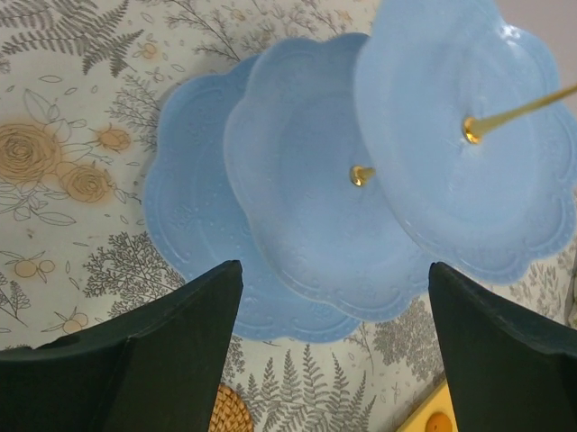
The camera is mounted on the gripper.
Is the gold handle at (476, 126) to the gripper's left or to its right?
right
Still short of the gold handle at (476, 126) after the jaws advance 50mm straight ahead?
yes
